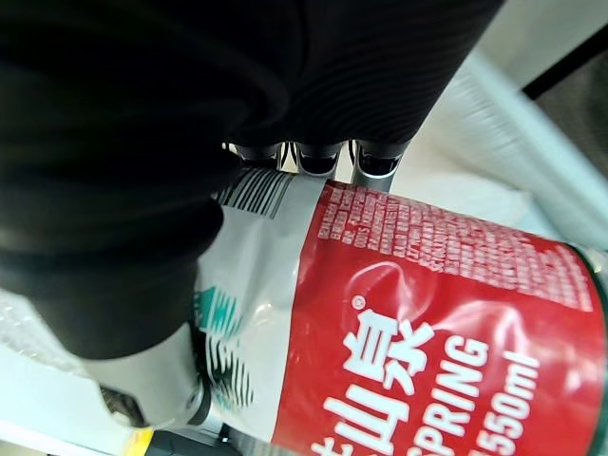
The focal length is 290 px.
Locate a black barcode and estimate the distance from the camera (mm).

(255, 190), 87 millimetres

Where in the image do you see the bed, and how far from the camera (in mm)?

Not found

